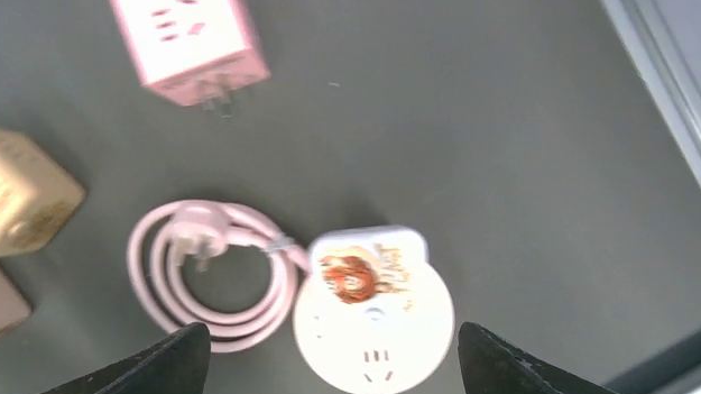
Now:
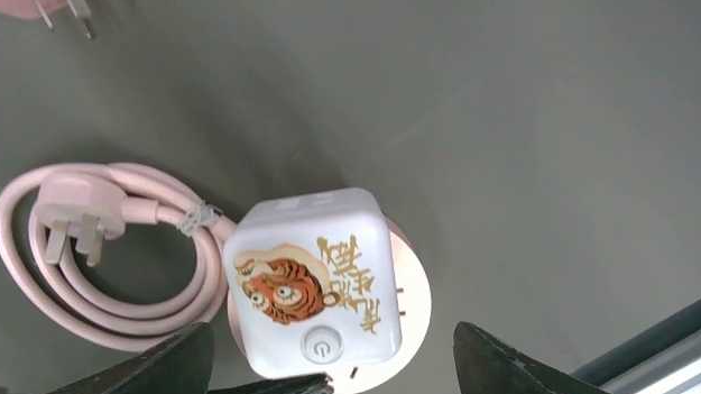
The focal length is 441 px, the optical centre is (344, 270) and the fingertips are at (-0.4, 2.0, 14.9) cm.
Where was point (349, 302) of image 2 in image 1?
[394, 290]
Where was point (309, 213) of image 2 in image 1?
[369, 230]
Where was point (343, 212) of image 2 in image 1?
[394, 228]
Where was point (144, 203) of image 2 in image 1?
[242, 231]
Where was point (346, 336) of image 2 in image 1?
[391, 319]
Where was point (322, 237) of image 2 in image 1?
[378, 243]
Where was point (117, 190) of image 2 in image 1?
[225, 219]
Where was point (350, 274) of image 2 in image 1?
[396, 269]
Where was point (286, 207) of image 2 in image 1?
[350, 230]
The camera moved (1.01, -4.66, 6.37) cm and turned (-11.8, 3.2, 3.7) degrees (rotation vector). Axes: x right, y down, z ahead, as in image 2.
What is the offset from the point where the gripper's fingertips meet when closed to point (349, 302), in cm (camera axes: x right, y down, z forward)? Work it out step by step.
Match in image 1: (394, 290)
Lens distortion: small
Without the rotation = (394, 290) rotated by (11.8, -3.2, -3.7) degrees = (368, 196)
Shift in y = 196 - 302 = -106 px
Pixels from centre = 196 - 270 = -74 px
Depth = (focal length * move down - pixels from centre * move ahead) / shift = (441 * (-4.66) - (-74) * 6.37) / (-106) = (-2055.06 - (-471.38)) / (-106) = -1583.68 / (-106) = 14.9 cm
Right of the camera = (x - centre x) * depth / focal length = (349 - 344) * 14.9 / 441 = 0.2 cm
Down from the camera = (y - centre y) * depth / focal length = (302 - 270) * 14.9 / 441 = 1.1 cm
From the fingertips = (right, down, depth) - fingertips = (0.2, 1.1, 14.9) - (-0.4, 2.0, 14.9) = (0.6, -0.9, 0.0) cm
Between the fingers? maybe
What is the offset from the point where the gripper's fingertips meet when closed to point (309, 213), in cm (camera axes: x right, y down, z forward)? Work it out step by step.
Match in image 1: (369, 230)
Lens distortion: small
Without the rotation = (369, 230) rotated by (11.8, -3.2, -3.7) degrees = (339, 135)
Shift in y = 135 - 213 = -78 px
Pixels from centre = 135 - 270 = -135 px
Depth = (focal length * move down - pixels from centre * move ahead) / shift = (441 * (-4.66) - (-135) * 6.37) / (-78) = (-2055.06 - (-859.95)) / (-78) = -1195.11 / (-78) = 15.3 cm
Right of the camera = (x - centre x) * depth / focal length = (309 - 344) * 15.3 / 441 = -1.2 cm
Down from the camera = (y - centre y) * depth / focal length = (213 - 270) * 15.3 / 441 = -2.0 cm
From the fingertips = (right, down, depth) - fingertips = (-1.2, -2.0, 15.3) - (-0.4, 2.0, 14.9) = (-0.8, -4.0, 0.4) cm
Between the fingers? no
